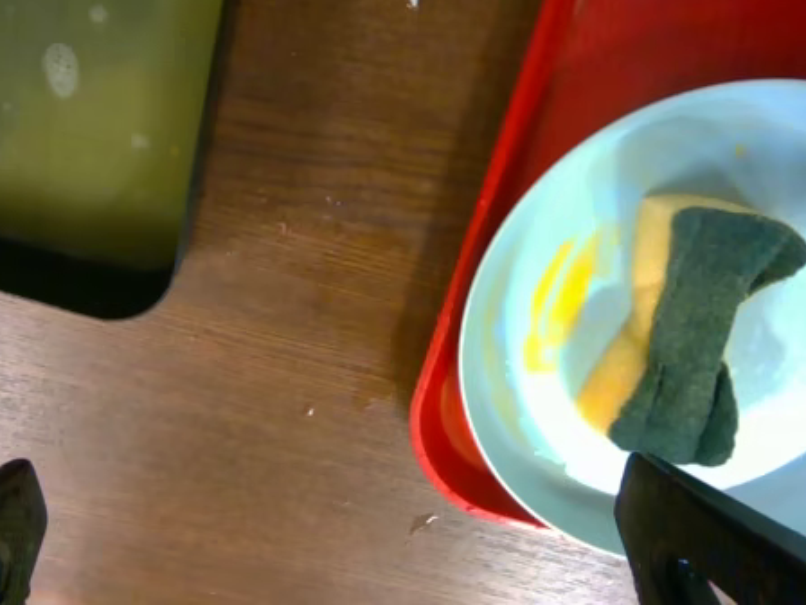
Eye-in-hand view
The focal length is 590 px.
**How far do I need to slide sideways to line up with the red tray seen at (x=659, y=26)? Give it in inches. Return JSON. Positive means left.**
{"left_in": -4.5}

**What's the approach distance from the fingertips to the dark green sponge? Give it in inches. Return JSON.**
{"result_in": 3.8}

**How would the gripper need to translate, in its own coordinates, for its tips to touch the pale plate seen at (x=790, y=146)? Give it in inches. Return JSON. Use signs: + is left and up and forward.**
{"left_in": -6.4, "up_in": 1.0, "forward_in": 5.3}

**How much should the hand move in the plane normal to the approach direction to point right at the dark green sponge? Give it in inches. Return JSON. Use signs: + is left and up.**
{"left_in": -4.9, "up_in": 0.1}

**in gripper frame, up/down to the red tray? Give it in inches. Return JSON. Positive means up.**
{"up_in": 2.5}

